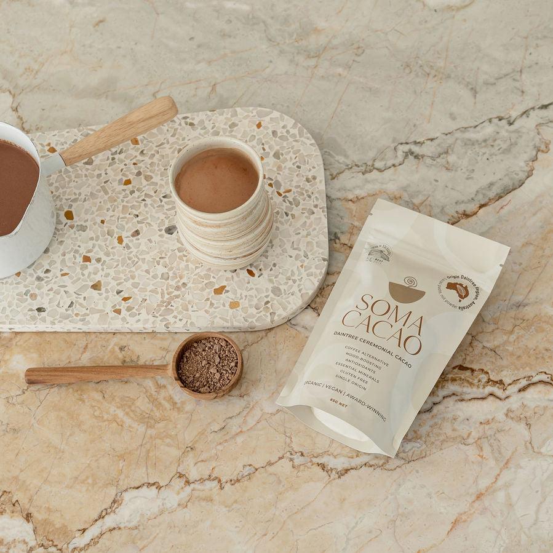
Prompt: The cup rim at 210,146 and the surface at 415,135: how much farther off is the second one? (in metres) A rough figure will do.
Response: It's 0.11 m farther away.

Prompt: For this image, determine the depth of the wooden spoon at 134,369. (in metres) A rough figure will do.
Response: 0.74 m from the camera.

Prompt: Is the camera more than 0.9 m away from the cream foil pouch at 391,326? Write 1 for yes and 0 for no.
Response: 0

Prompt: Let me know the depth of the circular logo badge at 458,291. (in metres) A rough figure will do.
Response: Close to 0.74 m.

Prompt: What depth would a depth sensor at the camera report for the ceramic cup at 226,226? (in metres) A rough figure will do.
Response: Looks like 0.70 m.

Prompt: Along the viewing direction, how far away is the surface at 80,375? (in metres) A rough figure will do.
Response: Somewhere near 0.74 m.

